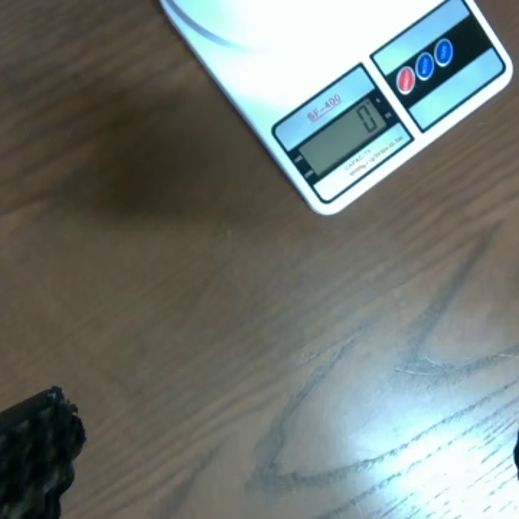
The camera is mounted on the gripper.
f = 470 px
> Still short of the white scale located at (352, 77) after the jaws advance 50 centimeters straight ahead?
No.
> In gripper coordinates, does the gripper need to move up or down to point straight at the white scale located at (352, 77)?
Up.
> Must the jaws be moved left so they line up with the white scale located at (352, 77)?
No.
